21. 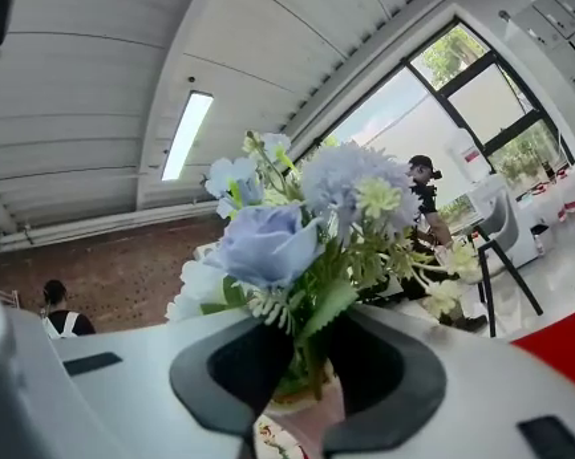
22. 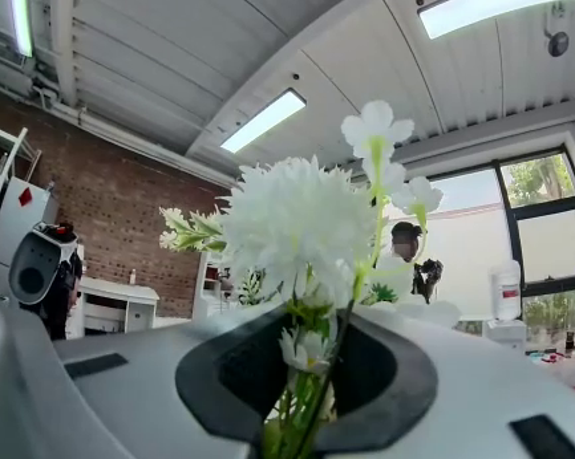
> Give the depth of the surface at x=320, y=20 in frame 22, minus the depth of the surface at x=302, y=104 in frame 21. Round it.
-5 feet
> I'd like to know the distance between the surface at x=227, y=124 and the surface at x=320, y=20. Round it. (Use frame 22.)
6 feet
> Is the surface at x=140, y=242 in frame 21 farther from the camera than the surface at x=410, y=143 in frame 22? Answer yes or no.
yes
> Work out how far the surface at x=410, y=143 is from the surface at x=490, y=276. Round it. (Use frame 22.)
6 feet
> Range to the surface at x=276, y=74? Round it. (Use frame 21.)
6 feet
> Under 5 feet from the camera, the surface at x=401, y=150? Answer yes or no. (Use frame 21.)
no
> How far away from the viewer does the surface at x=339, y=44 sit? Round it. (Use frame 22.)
4 feet
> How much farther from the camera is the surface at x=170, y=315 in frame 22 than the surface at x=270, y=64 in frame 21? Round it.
4 feet
